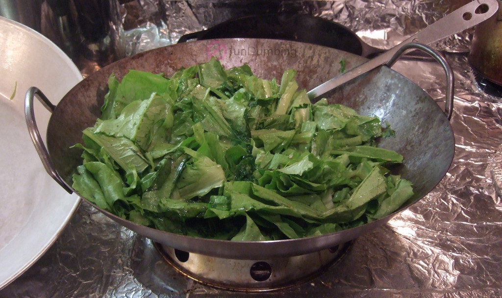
Question: What's the depth to the metal stand under wok? Use cm. Round it. Tell me briefly.
Answer: It's 38 centimeters away.

Question: So how far away from us is the metal wok handle loop at <37, 136> in this picture? Use cm. Round it. Tell me briefly.
Answer: Estimated at 33 centimeters.

